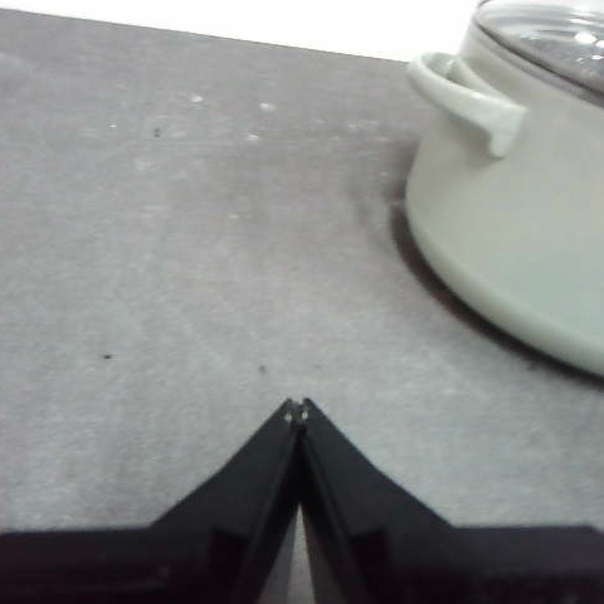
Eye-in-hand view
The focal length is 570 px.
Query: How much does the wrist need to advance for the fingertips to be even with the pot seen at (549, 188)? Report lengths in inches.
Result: 5.5 in from the fingertips.
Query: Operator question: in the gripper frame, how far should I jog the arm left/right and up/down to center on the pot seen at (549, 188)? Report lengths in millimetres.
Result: It's 110 mm to the right and 31 mm up in the gripper's frame.
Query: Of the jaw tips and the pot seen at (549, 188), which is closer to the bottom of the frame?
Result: The jaw tips are nearer the bottom of the frame than the pot seen at (549, 188).
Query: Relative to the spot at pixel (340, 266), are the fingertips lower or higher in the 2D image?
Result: In the 2D image, the fingertips appear lower than the spot at pixel (340, 266).
